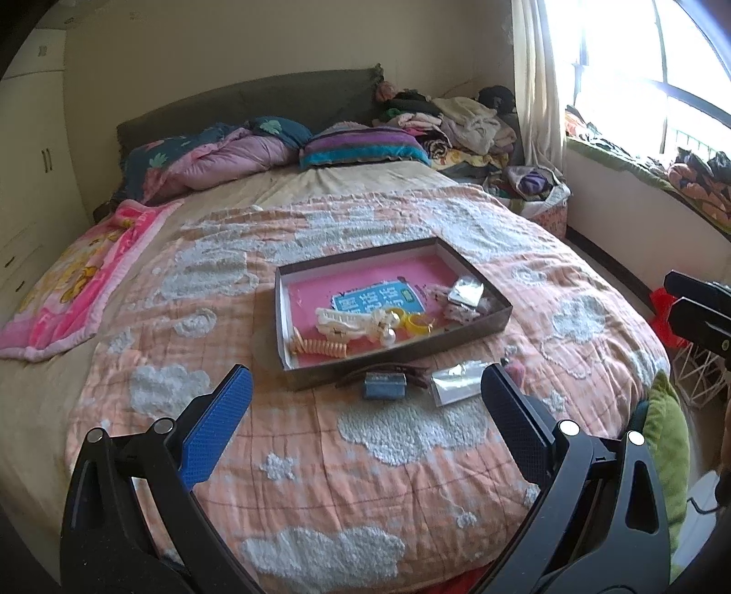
The distance between the lens and the point at x=545, y=122 is 1.33 m.
The distance from the camera to the point at x=454, y=108 is 1.61 m.
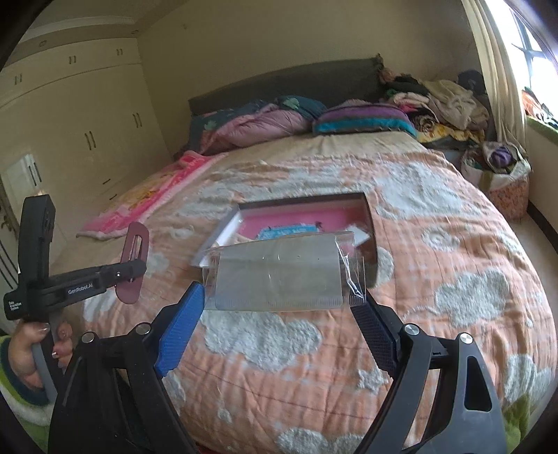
The distance between the lens and the point at x=233, y=149 is 1.45 m.
The distance from the camera to the point at x=119, y=162 is 1.97 m.
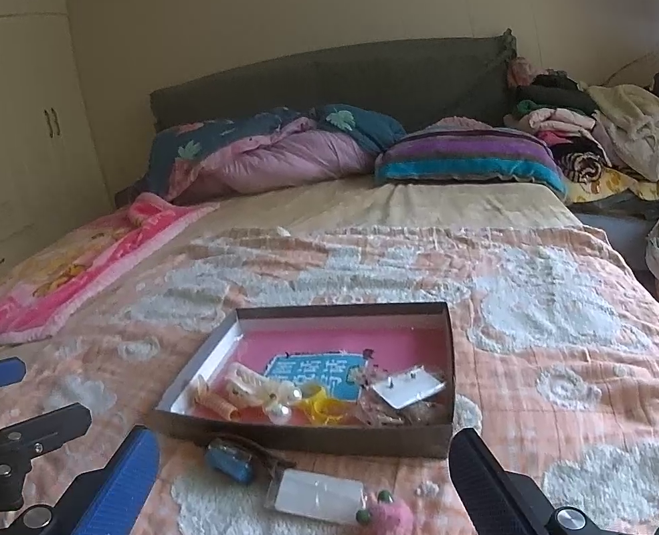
The distance between the lens and the point at x=443, y=181 is 1.33 m.
The distance from the camera to the point at x=103, y=158 is 2.77 m.
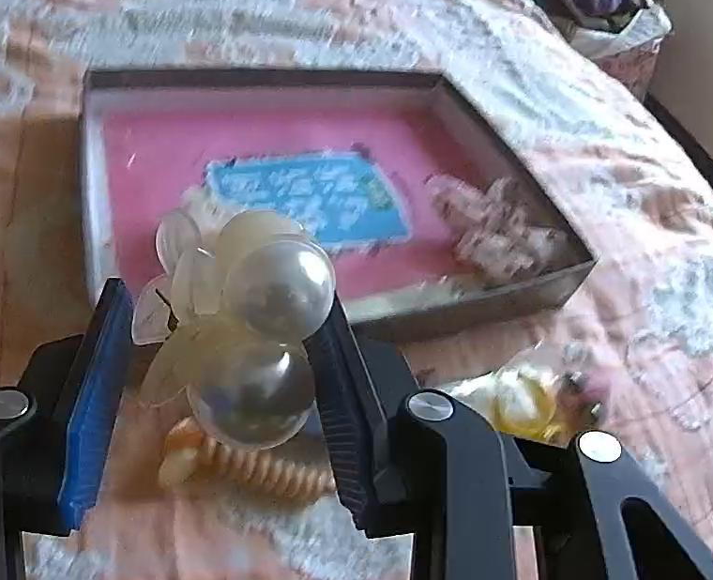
The distance between the lens and the point at x=386, y=9 is 0.64 m.
The distance from the camera to the point at x=443, y=31 is 0.65 m.
